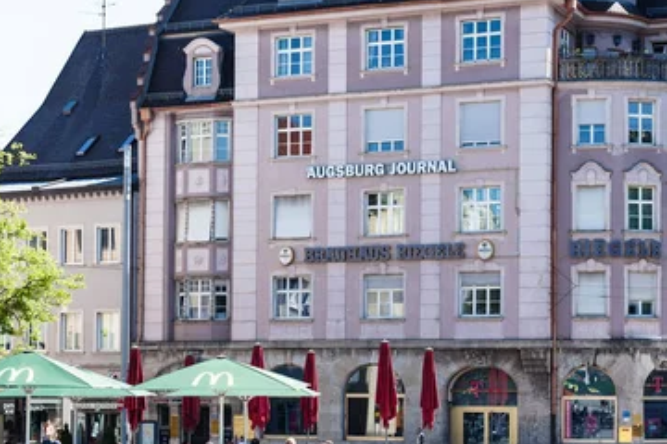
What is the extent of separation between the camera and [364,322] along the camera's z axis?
63270 mm

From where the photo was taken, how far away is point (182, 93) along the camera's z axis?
68.5 m

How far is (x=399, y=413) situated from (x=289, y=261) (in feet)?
21.2

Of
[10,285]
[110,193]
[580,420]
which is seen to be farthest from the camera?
[110,193]

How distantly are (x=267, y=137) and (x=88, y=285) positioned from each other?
1079 centimetres

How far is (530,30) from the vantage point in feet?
200

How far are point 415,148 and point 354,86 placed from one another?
3.13 m

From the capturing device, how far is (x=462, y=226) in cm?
6184

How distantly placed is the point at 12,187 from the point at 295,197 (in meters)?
15.7

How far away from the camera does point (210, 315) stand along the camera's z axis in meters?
66.8

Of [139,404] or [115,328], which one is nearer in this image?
[139,404]

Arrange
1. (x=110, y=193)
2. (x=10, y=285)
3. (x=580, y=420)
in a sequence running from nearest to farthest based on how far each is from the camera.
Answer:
(x=10, y=285) → (x=580, y=420) → (x=110, y=193)

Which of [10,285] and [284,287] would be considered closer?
[10,285]

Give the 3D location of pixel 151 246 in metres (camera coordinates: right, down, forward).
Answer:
(-6.59, 0.90, 68.29)

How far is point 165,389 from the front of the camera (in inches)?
1540

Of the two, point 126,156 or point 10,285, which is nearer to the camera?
point 10,285

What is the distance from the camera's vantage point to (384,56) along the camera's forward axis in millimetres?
63544

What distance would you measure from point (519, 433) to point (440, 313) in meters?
4.69

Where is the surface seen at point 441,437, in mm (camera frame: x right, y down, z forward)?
(3533, 7035, 61765)

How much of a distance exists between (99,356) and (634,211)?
71.9ft

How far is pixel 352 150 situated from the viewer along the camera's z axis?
209 feet

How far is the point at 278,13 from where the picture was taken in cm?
6491

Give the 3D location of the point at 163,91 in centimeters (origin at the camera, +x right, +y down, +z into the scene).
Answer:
(-618, -476, 6891)
